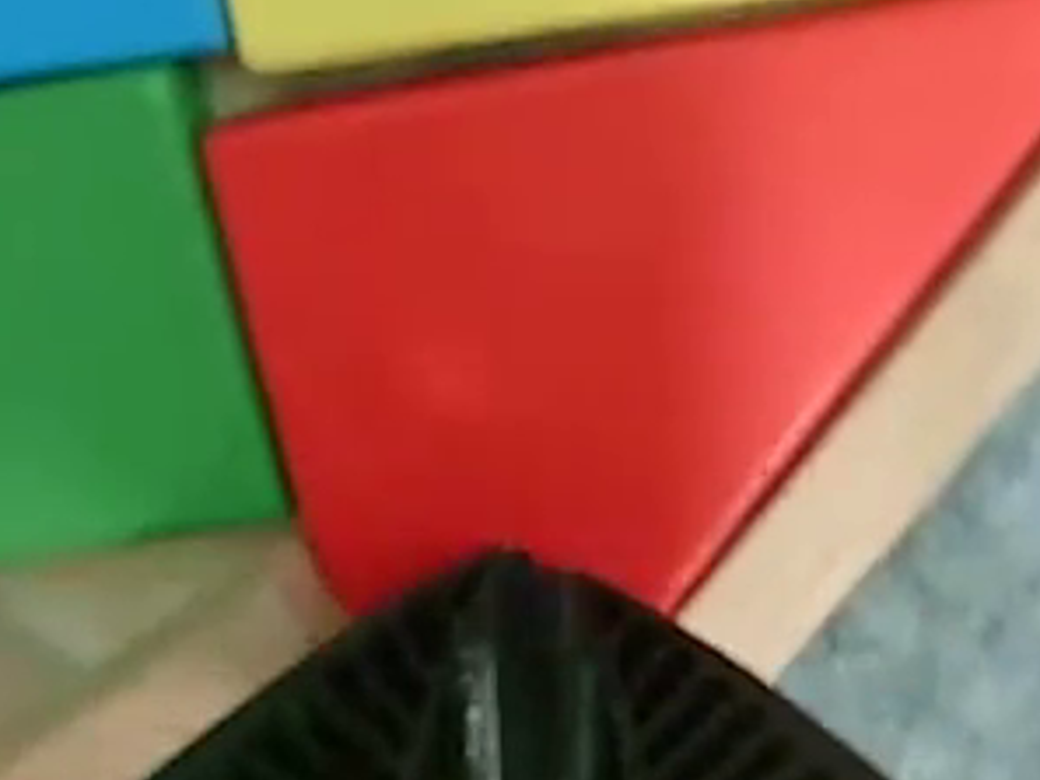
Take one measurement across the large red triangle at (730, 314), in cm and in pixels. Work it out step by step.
Physical size: about 3.4 cm
Edges: (678, 39), (763, 489)
Size in pixels = sqrt((763 - 678)^2 + (489 - 39)^2) = 458 px
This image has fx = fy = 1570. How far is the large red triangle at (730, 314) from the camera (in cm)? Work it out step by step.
Distance = focal length * physical size / size in pixels = 1570 * 3.4 / 458 = 11.7 cm
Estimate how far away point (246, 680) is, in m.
0.125
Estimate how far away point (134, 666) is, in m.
0.126
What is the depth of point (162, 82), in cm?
11.1
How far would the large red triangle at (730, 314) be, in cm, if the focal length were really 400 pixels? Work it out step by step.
Distance = focal length * physical size / size in pixels = 400 * 3.4 / 458 = 3.0 cm
